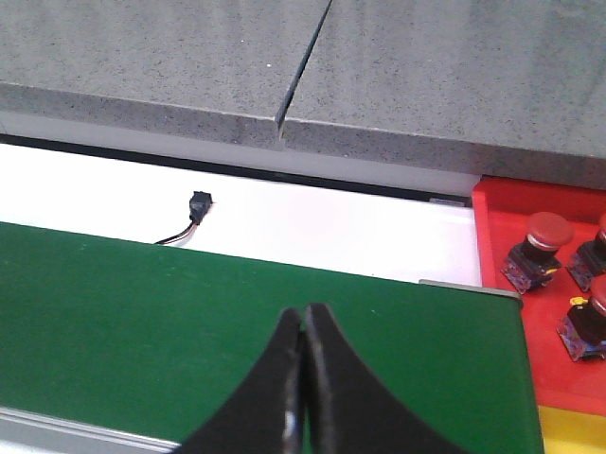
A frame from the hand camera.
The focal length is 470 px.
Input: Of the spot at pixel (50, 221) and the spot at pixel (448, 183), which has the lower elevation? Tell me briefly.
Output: The one that's lower is the spot at pixel (50, 221).
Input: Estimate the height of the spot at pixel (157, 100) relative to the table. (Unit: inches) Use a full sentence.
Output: Relative to the table, the height of the spot at pixel (157, 100) is 4 inches.
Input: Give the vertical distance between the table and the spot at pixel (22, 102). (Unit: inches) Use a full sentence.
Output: Relative to the table, the height of the spot at pixel (22, 102) is 3 inches.
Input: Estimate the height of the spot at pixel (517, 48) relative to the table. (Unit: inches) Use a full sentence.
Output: Relative to the table, the height of the spot at pixel (517, 48) is 4 inches.
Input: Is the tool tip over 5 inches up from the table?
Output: Yep.
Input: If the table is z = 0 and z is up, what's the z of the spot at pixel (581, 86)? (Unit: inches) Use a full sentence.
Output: Measured up from the table, the spot at pixel (581, 86) is at 4 inches.
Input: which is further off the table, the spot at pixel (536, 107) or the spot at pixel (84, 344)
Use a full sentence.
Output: Of the spot at pixel (536, 107) and the spot at pixel (84, 344), the spot at pixel (536, 107) is higher.
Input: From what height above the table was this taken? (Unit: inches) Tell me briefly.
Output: The camera is 15 inches above the table.
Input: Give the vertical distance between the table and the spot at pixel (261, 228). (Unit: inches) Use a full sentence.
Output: Measured up from the table, the spot at pixel (261, 228) is at 0 inches.
